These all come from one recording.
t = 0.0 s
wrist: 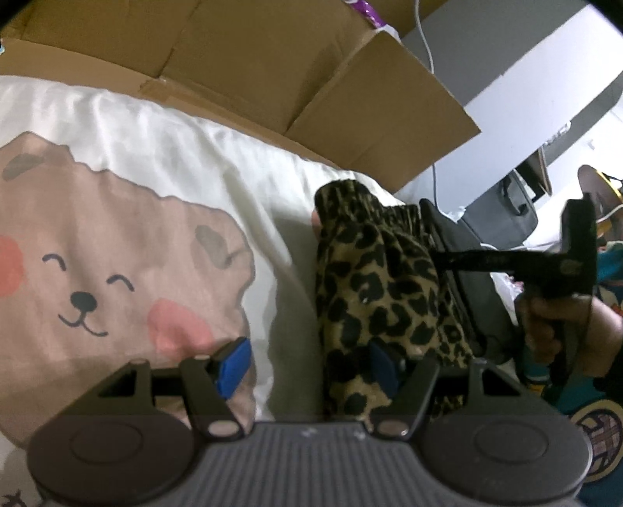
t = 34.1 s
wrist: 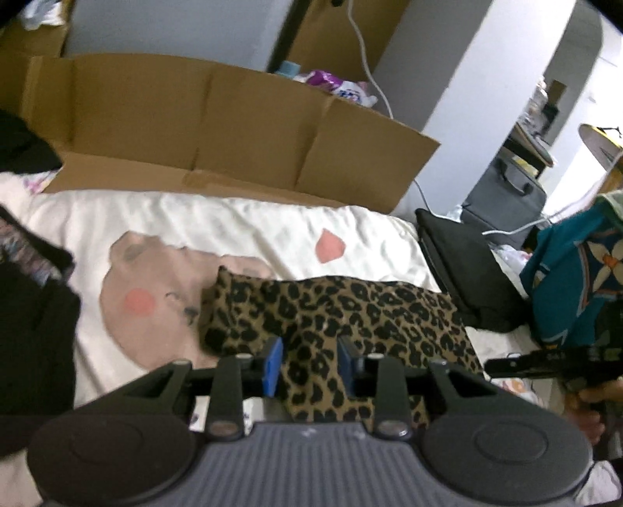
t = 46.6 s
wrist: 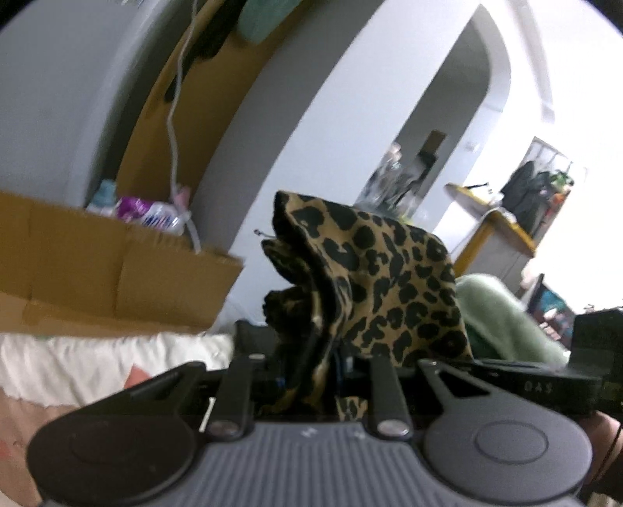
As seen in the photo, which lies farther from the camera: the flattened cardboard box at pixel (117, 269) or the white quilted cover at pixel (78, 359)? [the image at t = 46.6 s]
I'd go with the flattened cardboard box.
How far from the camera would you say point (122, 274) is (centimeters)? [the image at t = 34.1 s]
Somewhere near 28.9 centimeters.
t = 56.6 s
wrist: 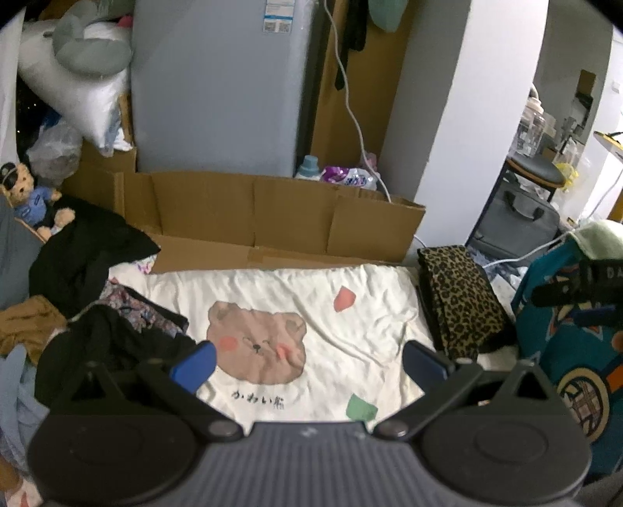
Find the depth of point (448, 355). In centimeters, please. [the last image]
58.9 centimeters from the camera.
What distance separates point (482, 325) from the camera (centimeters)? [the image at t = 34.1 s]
Around 45.8 centimeters.
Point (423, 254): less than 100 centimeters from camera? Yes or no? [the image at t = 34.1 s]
yes
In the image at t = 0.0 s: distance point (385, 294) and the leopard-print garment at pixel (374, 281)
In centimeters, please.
It comes to 1.1 centimeters.
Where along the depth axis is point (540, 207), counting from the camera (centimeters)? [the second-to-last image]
About 199.9 centimeters.
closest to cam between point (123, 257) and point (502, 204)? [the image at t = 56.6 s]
Point (123, 257), by the look of it.
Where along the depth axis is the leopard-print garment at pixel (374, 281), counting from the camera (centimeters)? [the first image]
It's 18.4 centimeters away.
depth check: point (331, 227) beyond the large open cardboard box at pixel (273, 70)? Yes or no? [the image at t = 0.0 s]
no
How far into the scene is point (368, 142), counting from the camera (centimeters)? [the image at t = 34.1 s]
I'd estimate 49.6 centimeters.
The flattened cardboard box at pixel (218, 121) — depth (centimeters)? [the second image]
Looks like 45.8 centimeters.
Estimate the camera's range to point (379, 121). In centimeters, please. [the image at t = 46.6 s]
I'd estimate 55.0 centimeters.
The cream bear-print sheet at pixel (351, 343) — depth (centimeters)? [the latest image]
61.9 centimeters.
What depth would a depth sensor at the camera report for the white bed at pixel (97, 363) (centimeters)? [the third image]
The depth is 39.1 centimeters.
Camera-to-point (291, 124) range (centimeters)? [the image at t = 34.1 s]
Somewhere near 47.6 centimeters.
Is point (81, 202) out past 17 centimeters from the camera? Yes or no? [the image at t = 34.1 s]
yes
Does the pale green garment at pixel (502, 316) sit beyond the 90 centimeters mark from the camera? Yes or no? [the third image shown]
no
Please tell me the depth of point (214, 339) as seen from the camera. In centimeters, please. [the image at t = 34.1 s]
I'd estimate 26.9 centimeters.
